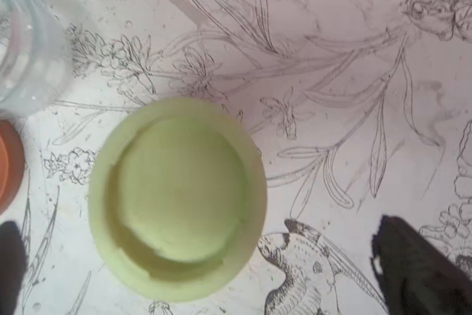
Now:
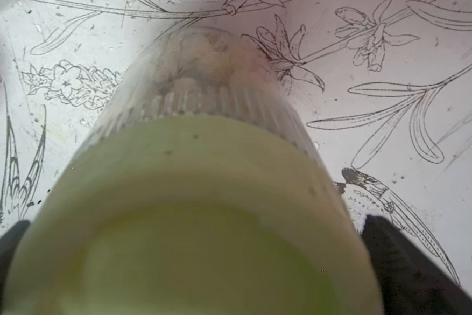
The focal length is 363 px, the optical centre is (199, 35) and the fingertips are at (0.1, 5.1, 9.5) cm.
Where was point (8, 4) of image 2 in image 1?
[43, 107]
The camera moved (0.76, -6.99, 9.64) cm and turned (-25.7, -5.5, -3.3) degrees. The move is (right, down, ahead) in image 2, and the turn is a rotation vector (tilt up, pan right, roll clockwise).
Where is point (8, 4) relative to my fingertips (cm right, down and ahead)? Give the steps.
Match in image 1: (43, 107)
Lens distortion: small
Corrected for the turn = (43, 107) rotated by (25.7, 5.5, 3.3) degrees = (82, -67)
Disparity in x = 82 − 8 = 74 px
Pixels from centre = 82 − 199 = -117 px
Depth = (focal length × move right − pixels from centre × move ahead) / disparity = (363 × 0.76 − (-117) × 9.64) / 74 = (275.88 − (-1127.88)) / 74 = 1403.76 / 74 = 19.0 cm
Right of the camera = (x − centre x) × depth / focal length = (8 − 199) × 19.0 / 363 = -10.0 cm
Down from the camera = (y − centre y) × depth / focal length = (4 − 35) × 19.0 / 363 = -1.6 cm
Offset = (right, down, depth) − fingertips = (-10.0, -1.6, 19.0) − (0.1, 5.1, 9.5) = (-10.1, -6.7, 9.5) cm
Between the fingers? no
